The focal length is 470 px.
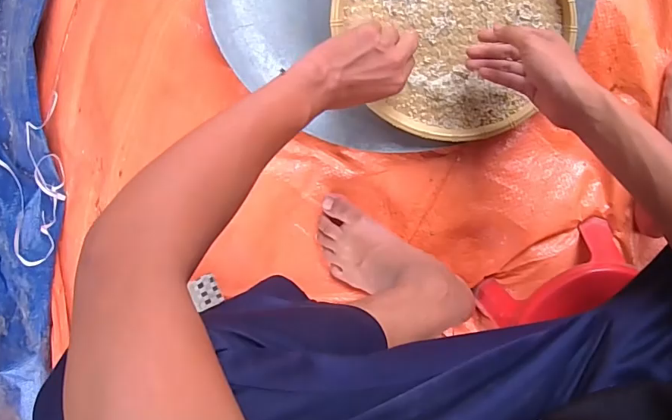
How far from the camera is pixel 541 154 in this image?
21.61 inches

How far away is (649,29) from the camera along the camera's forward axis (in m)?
0.471

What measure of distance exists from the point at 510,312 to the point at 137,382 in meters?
0.432

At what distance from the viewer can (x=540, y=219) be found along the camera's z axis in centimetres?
54.4

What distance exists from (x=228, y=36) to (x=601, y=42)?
474 mm

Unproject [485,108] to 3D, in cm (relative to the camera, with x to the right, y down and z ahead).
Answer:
(17.0, -11.8, 50.9)

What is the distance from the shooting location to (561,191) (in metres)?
0.544

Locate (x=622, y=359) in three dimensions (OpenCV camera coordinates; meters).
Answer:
(0.218, 0.116, 0.297)

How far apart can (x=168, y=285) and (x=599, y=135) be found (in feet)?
1.107

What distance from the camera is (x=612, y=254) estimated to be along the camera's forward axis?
0.480 meters

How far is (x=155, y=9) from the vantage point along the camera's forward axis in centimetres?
62.0

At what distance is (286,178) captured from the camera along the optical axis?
2.076ft

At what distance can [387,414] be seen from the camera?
256 mm

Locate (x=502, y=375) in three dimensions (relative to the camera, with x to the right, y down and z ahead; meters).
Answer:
(0.118, 0.120, 0.307)

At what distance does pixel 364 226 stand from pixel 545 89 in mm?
285

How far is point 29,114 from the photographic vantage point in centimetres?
70.1

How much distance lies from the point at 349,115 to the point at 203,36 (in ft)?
0.836
